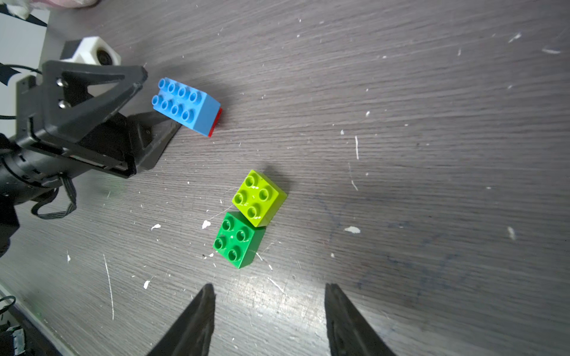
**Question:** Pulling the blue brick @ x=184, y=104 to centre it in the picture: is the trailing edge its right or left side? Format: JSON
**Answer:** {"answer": "left"}

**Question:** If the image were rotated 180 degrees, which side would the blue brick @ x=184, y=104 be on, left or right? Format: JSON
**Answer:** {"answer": "right"}

